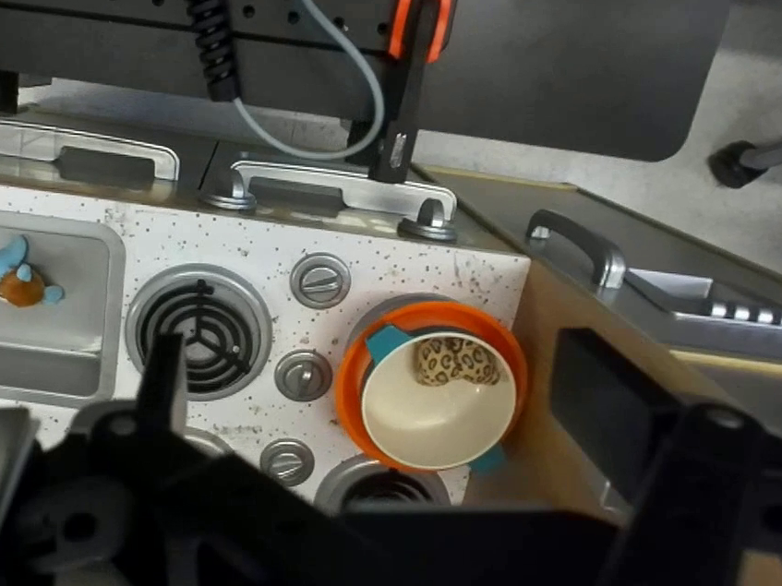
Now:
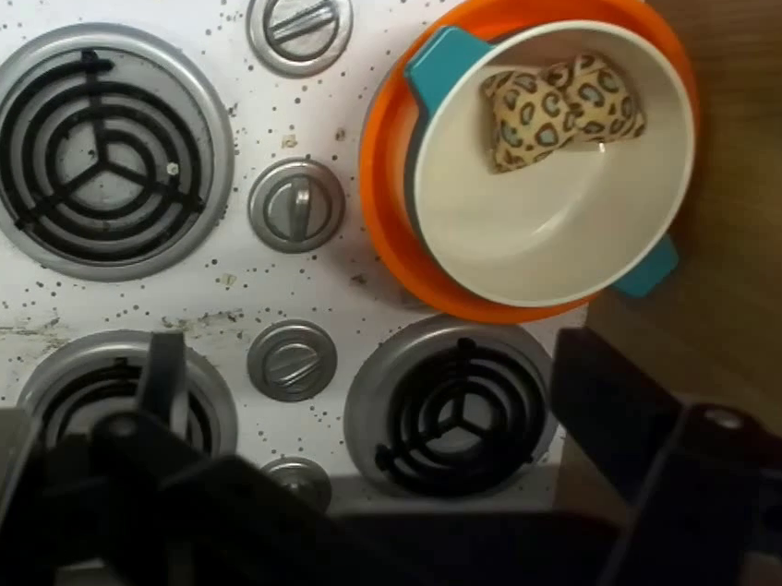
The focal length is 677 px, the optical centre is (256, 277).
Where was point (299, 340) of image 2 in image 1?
[293, 451]
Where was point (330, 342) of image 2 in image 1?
[311, 455]
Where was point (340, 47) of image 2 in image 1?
[341, 297]
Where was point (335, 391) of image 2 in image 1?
[310, 485]
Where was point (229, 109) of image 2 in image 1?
[273, 318]
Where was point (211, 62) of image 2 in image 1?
[267, 293]
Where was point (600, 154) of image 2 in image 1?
[477, 386]
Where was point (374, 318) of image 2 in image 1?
[340, 446]
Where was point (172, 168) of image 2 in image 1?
[235, 348]
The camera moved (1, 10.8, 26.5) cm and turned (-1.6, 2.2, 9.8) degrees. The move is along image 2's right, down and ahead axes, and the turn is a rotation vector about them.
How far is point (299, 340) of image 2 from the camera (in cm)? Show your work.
In image 1: (293, 451)
Lens distortion: small
With the camera's turn undone = (293, 451) rotated by (1.6, -2.2, -9.8) degrees = (294, 424)
Shift in y = 424 - 340 = 84 px
Pixels from centre = 424 - 277 = 147 px
Depth = (focal length * move down - pixels from centre * move ahead) / shift = (677 * 10.8 - 147 * 26.5) / 84 = (7311.6 - 3895.5) / 84 = 3416.1 / 84 = 40.7 cm
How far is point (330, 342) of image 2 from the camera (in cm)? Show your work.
In image 1: (311, 455)
Lens distortion: small
With the camera's turn undone = (311, 455) rotated by (1.6, -2.2, -9.8) degrees = (312, 425)
Shift in y = 425 - 342 = 83 px
Pixels from centre = 425 - 277 = 148 px
Depth = (focal length * move down - pixels from centre * move ahead) / shift = (677 * 10.8 - 148 * 26.5) / 83 = (7311.6 - 3922) / 83 = 3389.6 / 83 = 40.8 cm
